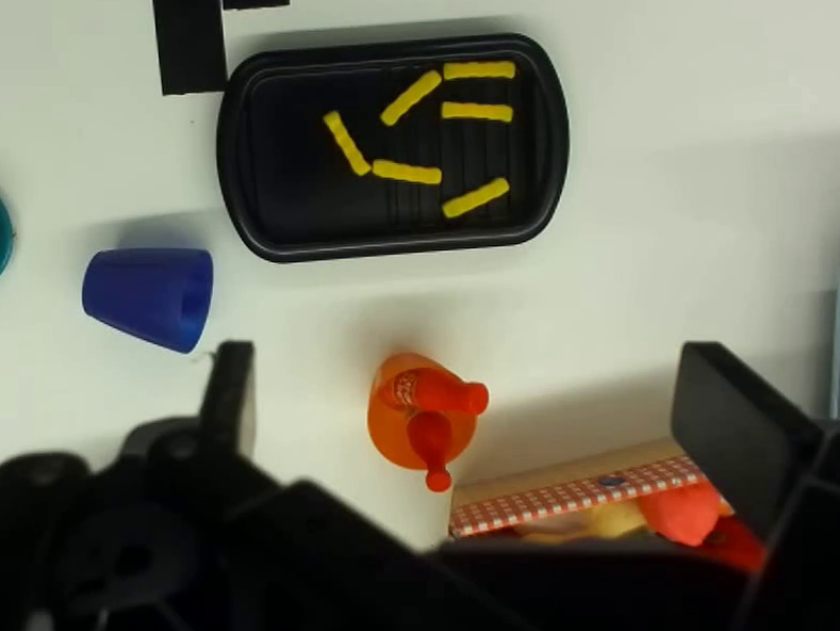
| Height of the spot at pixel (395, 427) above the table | 3 in. |
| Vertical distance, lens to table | 24 in. |
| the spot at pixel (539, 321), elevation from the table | 0 in. |
